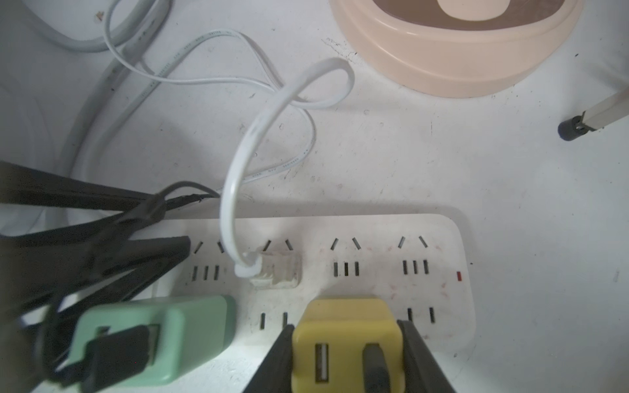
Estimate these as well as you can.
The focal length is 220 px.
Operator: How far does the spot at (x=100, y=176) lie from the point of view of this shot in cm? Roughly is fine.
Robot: 17 cm
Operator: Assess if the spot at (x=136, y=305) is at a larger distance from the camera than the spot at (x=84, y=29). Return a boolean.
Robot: false
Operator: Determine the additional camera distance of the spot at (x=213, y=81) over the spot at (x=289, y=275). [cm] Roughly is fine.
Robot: 6 cm
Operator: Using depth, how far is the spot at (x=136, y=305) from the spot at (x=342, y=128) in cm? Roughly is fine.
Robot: 16 cm
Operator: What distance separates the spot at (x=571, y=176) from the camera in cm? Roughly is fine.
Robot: 18 cm
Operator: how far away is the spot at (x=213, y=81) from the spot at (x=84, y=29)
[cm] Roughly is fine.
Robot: 12 cm
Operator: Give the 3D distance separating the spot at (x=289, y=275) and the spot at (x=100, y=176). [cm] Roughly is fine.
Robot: 17 cm
